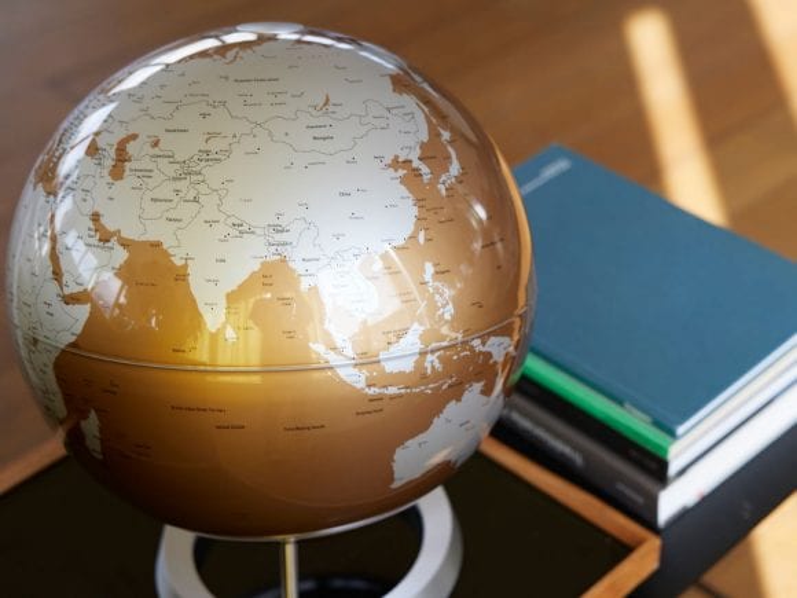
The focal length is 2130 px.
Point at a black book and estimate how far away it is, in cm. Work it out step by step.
Position in the image: (595, 429)
Opposite edges: (518, 382), (668, 476)
Size in pixels = √((668 − 518)² + (476 − 382)²) = 177 px
Actual size ≈ 10.0 cm
Distance = focal length × actual size / size in pixels = 2130 × 10.0 / 177 = 120.3 cm
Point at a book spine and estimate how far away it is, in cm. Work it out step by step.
Position in the image: (584, 458)
Opposite edges: (507, 406), (657, 507)
Size in pixels = √((657 − 507)² + (507 − 406)²) = 181 px
Actual size ≈ 10.4 cm
Distance = focal length × actual size / size in pixels = 2130 × 10.4 / 181 = 122.4 cm
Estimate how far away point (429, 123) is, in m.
1.001
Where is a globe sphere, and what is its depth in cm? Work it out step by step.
Position in the image: (271, 283)
Opposite edges: (11, 267), (531, 300)
Size in pixels = √((531 − 11)² + (300 − 267)²) = 521 px
Actual size ≈ 23.9 cm
Distance = focal length × actual size / size in pixels = 2130 × 23.9 / 521 = 97.7 cm
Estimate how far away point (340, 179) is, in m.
0.969
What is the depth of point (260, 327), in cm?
96.0
